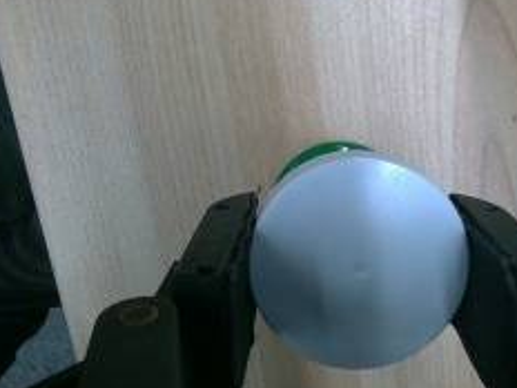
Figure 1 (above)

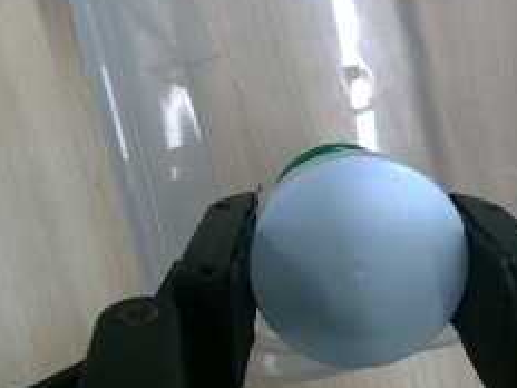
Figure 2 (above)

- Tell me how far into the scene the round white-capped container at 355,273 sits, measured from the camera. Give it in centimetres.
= 8.5
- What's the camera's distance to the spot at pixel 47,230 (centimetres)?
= 21.6
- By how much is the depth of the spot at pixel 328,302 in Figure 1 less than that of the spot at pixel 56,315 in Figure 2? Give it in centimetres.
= 13.3
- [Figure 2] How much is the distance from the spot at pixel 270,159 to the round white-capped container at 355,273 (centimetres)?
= 12.7
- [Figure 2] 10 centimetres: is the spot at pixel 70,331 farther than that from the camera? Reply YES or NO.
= YES
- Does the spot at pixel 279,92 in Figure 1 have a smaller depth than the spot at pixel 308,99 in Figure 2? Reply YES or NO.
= YES
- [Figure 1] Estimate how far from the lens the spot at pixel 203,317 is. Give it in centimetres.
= 7.5
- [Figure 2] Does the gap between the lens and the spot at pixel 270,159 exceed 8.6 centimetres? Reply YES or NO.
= YES
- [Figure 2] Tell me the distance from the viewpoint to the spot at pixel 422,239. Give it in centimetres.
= 8.4
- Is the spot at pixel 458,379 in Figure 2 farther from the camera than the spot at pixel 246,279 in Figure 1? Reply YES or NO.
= YES
